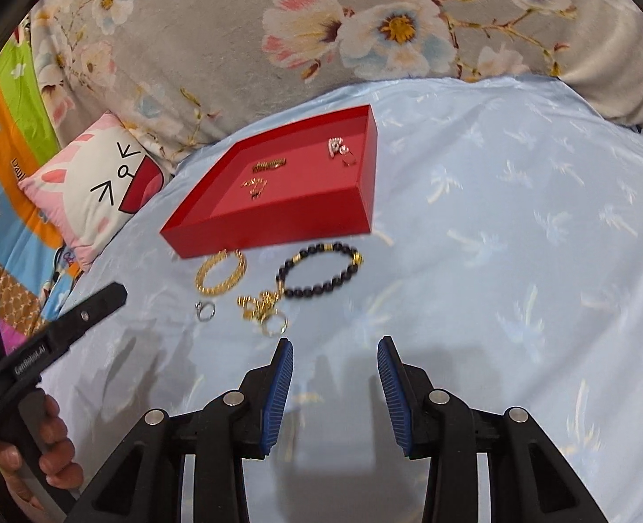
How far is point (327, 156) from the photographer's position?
1.227 feet

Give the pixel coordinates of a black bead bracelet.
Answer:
(322, 270)

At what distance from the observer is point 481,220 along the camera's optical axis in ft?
0.661

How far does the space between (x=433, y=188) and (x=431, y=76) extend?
37.6cm

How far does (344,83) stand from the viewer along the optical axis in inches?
19.11

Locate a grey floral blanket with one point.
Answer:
(201, 49)

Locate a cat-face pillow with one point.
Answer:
(100, 190)

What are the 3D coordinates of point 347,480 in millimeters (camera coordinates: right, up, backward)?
(12, -114, -109)

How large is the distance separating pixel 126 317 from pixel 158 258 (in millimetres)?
103

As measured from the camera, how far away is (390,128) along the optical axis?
37.4 centimetres

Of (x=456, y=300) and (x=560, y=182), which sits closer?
(x=456, y=300)

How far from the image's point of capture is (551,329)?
0.397ft

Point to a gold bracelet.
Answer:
[221,274]

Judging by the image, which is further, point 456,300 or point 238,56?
point 238,56

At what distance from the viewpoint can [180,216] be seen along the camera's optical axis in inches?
12.56

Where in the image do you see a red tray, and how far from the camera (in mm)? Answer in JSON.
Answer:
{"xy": [280, 230], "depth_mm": 249}

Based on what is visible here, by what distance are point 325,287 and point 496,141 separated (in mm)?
281

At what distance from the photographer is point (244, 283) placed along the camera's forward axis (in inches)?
9.63

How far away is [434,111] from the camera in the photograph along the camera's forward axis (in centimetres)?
35.6

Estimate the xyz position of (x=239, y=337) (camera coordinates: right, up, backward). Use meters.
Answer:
(-0.066, -0.059, -0.202)

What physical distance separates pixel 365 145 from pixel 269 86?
0.399 metres

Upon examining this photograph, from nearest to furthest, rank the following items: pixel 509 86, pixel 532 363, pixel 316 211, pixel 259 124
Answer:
1. pixel 532 363
2. pixel 316 211
3. pixel 509 86
4. pixel 259 124

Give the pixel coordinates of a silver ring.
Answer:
(204, 311)
